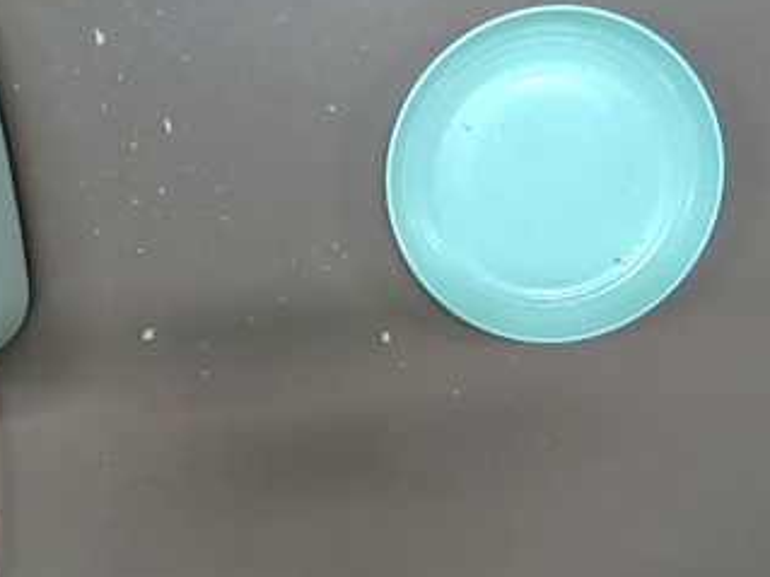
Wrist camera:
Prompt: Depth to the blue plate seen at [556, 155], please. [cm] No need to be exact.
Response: Approx. 56 centimeters.

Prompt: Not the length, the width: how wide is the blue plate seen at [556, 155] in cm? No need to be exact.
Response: Approx. 20 centimeters.

